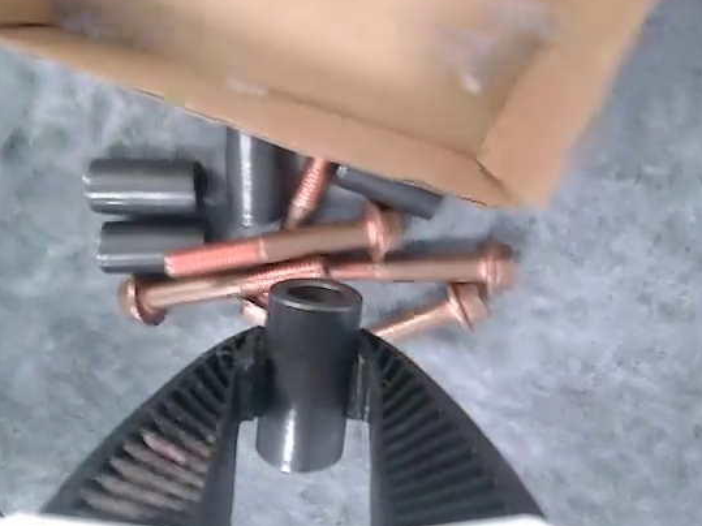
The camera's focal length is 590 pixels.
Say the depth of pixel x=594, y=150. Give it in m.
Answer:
0.192 metres
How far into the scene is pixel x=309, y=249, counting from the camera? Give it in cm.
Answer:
19.5 centimetres
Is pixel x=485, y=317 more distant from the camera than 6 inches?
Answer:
Yes
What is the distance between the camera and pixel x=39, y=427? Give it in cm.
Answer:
24.0 centimetres
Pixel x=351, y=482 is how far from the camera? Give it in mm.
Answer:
247 millimetres
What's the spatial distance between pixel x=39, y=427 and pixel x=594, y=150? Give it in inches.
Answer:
9.3 inches
